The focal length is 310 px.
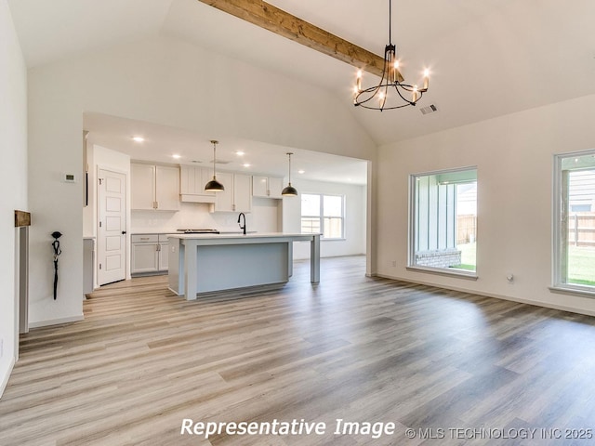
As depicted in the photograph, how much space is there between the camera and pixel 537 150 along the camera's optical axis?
177 inches

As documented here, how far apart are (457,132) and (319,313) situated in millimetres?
3936

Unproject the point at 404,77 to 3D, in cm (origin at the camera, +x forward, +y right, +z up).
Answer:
(490, 167, 227)

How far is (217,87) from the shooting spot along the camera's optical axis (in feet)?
15.0

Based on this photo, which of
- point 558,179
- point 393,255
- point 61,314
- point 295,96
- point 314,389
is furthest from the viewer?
point 393,255

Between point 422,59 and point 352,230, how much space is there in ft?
22.9

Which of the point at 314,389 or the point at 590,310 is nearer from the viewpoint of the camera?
the point at 314,389

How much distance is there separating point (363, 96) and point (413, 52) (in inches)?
46.5

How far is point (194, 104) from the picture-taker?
440 centimetres

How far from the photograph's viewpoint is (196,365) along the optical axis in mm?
2580

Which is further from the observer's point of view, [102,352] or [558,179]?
[558,179]

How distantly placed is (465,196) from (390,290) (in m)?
2.16

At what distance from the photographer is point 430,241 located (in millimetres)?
6250

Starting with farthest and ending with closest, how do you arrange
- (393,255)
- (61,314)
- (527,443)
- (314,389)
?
(393,255) > (61,314) > (314,389) > (527,443)

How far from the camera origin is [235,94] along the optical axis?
15.5 feet

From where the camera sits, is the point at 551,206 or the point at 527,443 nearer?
the point at 527,443

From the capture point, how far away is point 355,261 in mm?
9195

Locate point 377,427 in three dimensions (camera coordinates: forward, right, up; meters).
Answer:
(1.83, 0.47, -1.20)

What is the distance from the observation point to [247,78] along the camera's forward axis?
4.83 m

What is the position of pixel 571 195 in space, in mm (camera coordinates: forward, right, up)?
(4344, 3783, 379)

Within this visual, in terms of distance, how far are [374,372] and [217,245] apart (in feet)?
10.6

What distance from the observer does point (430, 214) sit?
20.6ft

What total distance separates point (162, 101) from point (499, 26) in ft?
14.1
